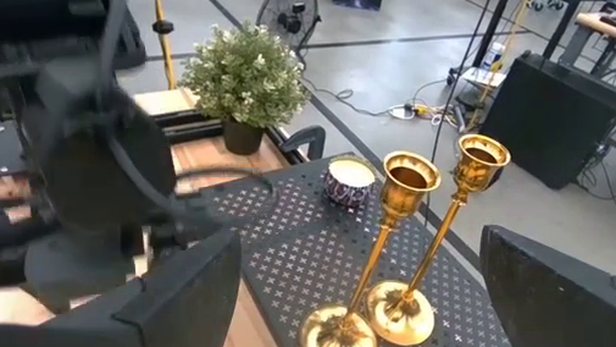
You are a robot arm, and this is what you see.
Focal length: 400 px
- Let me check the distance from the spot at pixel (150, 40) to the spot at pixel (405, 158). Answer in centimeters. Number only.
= 305.1
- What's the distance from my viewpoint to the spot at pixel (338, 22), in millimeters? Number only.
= 3800
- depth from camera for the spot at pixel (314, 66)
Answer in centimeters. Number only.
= 300.0
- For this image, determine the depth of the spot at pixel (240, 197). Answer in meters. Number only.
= 0.455
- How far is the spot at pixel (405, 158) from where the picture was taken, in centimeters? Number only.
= 22.6
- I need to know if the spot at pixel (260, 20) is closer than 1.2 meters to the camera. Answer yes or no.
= no
